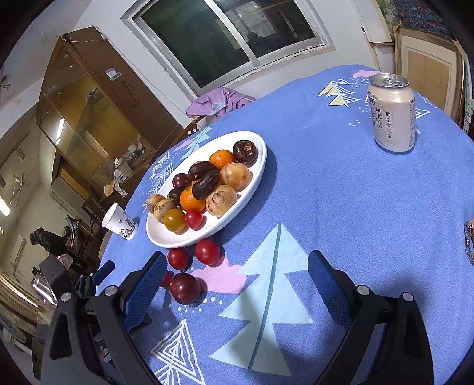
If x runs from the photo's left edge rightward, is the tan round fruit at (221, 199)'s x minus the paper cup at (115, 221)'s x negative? no
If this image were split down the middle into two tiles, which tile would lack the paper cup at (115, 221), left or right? right
